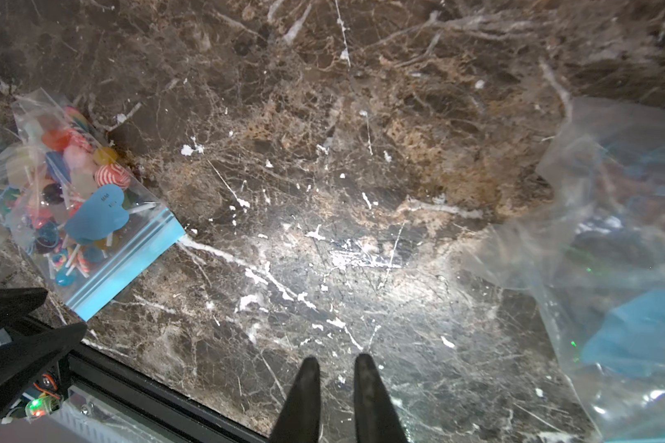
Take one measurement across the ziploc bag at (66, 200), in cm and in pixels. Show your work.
Actual span: about 14.4 cm
Edge pixels: (16, 145), (135, 276)
Apparent span = sqrt((135 - 16)^2 + (276 - 145)^2) = 177 px
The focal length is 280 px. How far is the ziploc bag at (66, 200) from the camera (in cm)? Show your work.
Depth = focal length * actual span / apparent span = 280 * 14.4 / 177 = 22.8 cm
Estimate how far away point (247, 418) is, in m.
0.246
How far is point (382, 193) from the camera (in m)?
0.167
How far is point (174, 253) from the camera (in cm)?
22.8
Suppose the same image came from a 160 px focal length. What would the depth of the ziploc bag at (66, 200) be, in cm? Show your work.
Depth = focal length * actual span / apparent span = 160 * 14.4 / 177 = 13.0 cm
